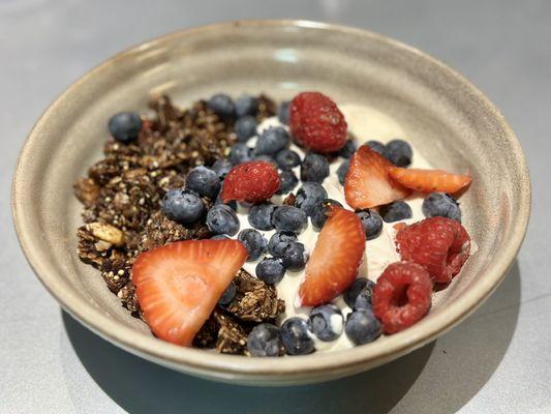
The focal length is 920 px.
(1) How wide is the strawberry slice seen at x=184, y=284 where the fingers would close on it?
A. 1.4 cm
B. 2.7 cm
Solution: B
(2) The strawberry slice seen at x=184, y=284 — real length?
A. 3.8 cm
B. 1.8 cm
Solution: A
(3) What's the actual width across the blueberry seen at x=183, y=206?
Solution: 1.5 cm
(4) Would you mind estimating how wide the red raspberry seen at x=435, y=246 is?
A. 4.6 cm
B. 2.4 cm
C. 16.2 cm
D. 8.6 cm
Solution: B
